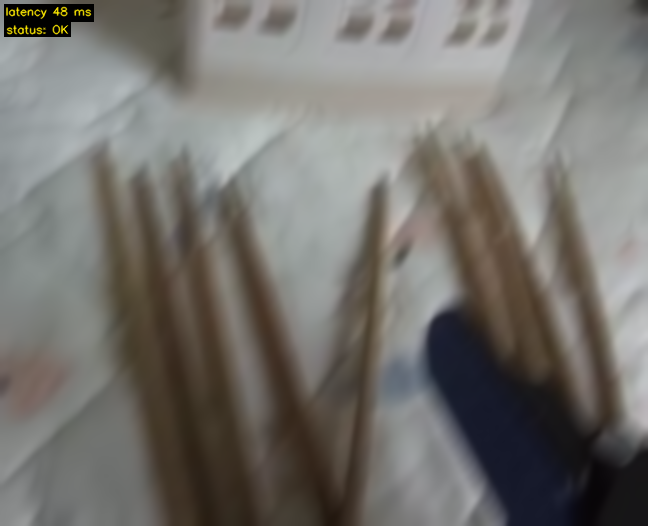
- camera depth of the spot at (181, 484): 19.3 centimeters.
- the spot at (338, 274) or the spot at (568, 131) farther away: The spot at (568, 131).
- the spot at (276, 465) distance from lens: 20.7 centimeters.
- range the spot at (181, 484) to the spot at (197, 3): 21.2 centimeters.
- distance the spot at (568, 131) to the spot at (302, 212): 19.1 centimeters.
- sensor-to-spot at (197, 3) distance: 27.0 centimeters.
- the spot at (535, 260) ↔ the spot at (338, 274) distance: 10.0 centimeters.
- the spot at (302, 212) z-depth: 27.9 centimeters.
